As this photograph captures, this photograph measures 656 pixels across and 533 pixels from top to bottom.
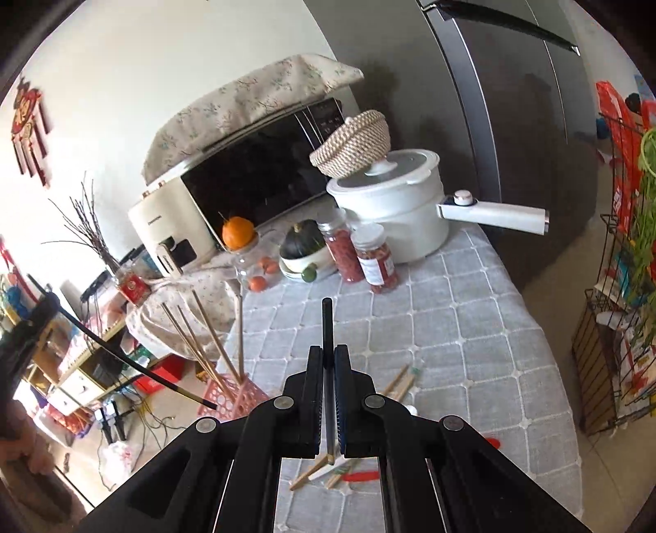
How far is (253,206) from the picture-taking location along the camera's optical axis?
62.5 cm

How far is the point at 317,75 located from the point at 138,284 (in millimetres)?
853

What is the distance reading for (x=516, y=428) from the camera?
0.198 meters

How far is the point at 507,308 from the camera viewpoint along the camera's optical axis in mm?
320

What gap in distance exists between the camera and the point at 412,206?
1.320 ft

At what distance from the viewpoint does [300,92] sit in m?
0.465

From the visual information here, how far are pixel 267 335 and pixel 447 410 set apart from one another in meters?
0.369

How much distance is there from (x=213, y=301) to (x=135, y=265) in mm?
356

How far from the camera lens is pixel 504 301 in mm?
330

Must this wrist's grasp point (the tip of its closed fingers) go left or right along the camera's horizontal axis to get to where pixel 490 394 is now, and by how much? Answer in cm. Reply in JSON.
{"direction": "right", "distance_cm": 20.0}

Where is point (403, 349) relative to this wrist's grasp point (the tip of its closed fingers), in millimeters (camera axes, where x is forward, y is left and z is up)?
(232, -110, -55)

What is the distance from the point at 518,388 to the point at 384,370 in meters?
0.194

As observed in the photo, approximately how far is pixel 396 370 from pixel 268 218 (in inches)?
20.15

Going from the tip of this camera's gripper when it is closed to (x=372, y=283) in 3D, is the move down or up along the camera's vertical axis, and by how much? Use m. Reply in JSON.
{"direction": "up", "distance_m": 0.046}

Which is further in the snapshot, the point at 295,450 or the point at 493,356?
the point at 493,356

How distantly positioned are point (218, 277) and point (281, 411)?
2.289 feet

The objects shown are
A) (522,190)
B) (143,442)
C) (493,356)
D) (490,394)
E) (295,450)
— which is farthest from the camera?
(143,442)

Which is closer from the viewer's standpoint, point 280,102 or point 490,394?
point 490,394

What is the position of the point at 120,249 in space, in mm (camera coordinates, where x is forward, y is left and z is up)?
(818, 916, 169)

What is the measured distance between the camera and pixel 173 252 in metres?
0.648

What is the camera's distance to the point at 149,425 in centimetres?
82.7

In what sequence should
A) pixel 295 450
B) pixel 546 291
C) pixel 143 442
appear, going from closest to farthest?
pixel 295 450 → pixel 546 291 → pixel 143 442

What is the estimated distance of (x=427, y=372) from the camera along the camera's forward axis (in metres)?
0.316

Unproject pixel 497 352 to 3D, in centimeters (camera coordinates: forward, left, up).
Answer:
(28.4, -23.0, -8.8)

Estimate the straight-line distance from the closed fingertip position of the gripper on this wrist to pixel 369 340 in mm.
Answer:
282

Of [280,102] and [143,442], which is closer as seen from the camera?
[280,102]

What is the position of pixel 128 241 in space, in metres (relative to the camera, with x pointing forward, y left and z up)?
(0.816, 0.858, 0.200)
